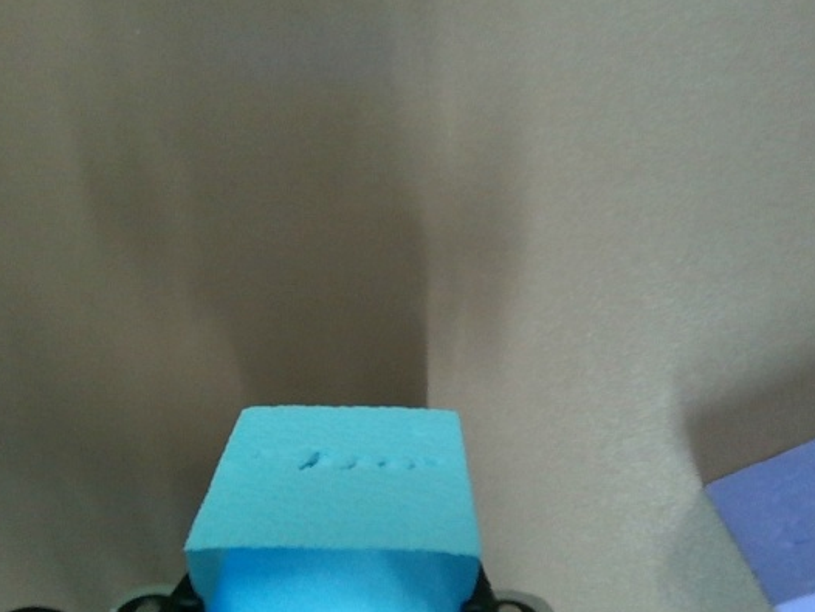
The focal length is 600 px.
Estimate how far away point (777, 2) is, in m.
0.16
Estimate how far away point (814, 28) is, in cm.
15.6
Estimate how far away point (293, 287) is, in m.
0.21
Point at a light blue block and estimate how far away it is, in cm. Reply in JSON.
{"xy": [332, 549], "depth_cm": 11.5}
